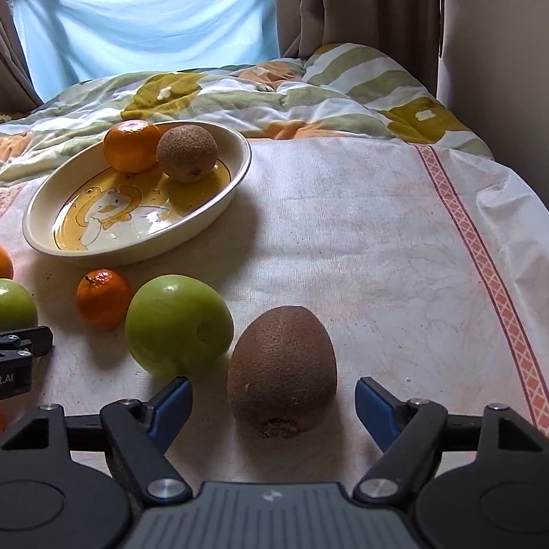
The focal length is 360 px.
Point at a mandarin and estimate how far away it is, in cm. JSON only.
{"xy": [132, 141], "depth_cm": 29.0}
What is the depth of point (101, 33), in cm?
112.6
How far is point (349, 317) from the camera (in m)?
0.208
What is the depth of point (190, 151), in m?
0.269
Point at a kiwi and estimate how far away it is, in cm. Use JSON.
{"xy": [283, 375], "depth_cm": 12.1}
